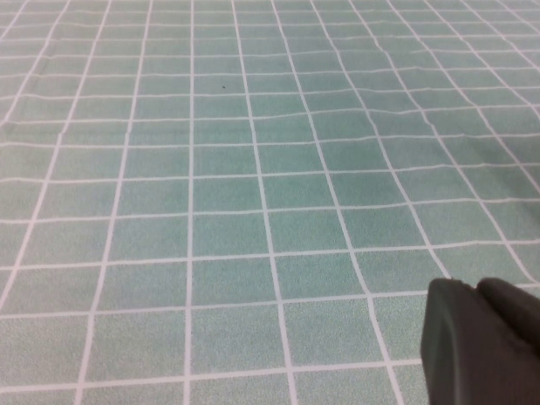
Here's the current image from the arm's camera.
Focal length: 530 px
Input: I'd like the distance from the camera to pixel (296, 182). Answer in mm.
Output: That's 352 millimetres.
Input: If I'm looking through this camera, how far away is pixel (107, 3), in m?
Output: Approximately 0.607 metres.
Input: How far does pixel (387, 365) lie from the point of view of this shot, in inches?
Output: Roughly 9.7 inches.
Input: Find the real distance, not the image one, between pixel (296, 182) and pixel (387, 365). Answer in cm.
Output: I'd say 14.4 centimetres.
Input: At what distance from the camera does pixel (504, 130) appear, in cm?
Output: Estimated at 40.7 centimetres.
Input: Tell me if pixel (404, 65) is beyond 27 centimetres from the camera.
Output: Yes
